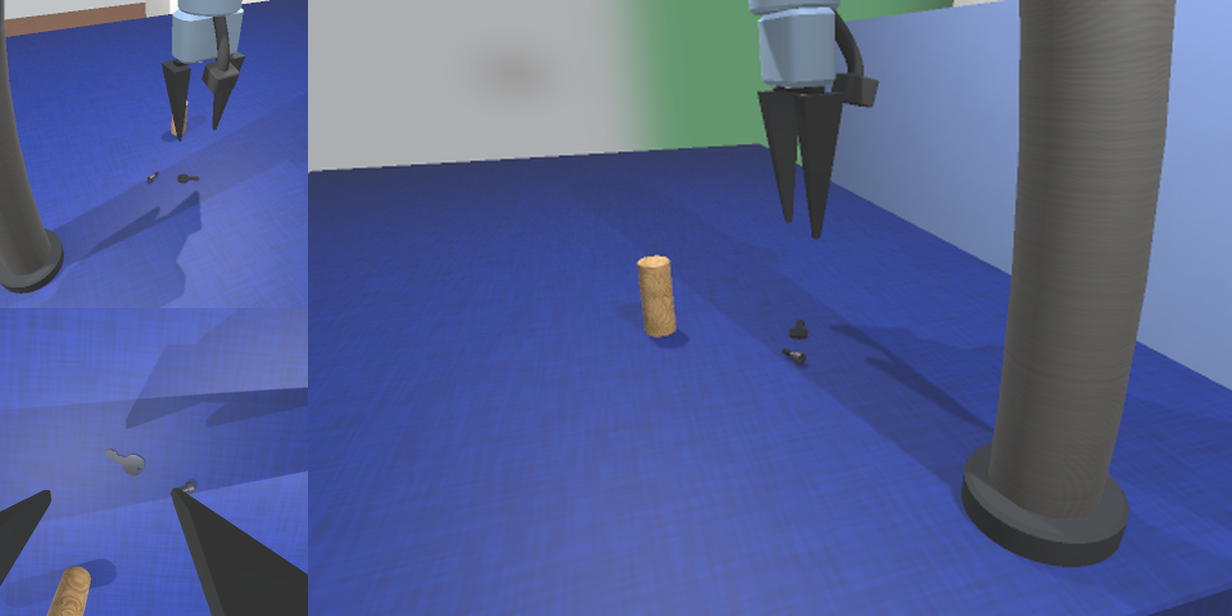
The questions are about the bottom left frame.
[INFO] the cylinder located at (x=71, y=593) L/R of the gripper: left
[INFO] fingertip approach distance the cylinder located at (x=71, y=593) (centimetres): 6.1
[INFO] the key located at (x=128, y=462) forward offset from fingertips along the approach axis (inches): 3.9
